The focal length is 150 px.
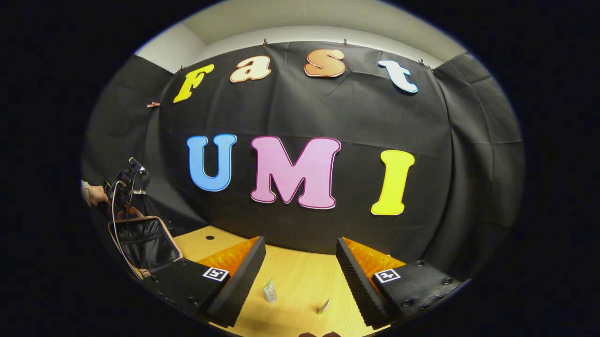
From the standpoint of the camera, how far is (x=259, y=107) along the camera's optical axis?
0.57 metres

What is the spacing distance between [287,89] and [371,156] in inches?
18.50

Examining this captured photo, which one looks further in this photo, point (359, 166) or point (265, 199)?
point (265, 199)

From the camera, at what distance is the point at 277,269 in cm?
50.3

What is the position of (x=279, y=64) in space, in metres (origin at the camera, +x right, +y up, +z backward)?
(-0.108, 0.612, -0.554)

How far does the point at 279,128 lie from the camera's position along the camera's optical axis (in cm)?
56.9

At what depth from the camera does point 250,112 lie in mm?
578

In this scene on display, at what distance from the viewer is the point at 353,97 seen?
1.686 ft

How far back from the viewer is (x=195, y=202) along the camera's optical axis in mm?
703

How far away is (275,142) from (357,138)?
317mm

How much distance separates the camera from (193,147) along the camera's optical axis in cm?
61.6

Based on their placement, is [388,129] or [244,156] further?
[244,156]

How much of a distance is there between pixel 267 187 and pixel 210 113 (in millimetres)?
513

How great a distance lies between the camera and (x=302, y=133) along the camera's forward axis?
1.825 ft

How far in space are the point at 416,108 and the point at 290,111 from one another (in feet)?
1.88

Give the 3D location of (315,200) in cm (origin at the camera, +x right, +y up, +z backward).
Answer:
(5.7, -12.2, -57.7)

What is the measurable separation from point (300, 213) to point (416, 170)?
1.785ft

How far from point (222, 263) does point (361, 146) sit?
562 mm

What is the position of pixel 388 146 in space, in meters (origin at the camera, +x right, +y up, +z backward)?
(0.344, 0.118, -0.507)

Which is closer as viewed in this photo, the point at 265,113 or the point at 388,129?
the point at 388,129

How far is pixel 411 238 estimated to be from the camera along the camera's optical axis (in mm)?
524
